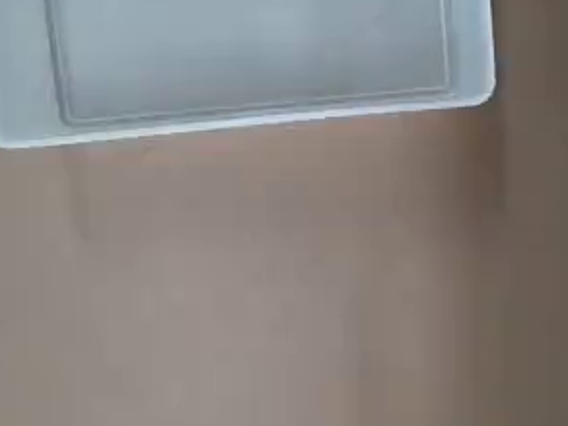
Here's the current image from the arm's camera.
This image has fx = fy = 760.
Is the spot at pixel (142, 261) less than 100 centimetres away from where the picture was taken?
Yes.

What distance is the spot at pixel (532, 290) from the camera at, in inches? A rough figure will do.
~23 inches.

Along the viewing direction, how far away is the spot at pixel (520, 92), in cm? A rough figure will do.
~56 centimetres.

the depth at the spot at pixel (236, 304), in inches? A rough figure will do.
~24 inches.

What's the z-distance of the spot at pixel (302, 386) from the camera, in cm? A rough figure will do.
~60 centimetres.

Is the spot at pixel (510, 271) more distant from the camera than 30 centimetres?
Yes.

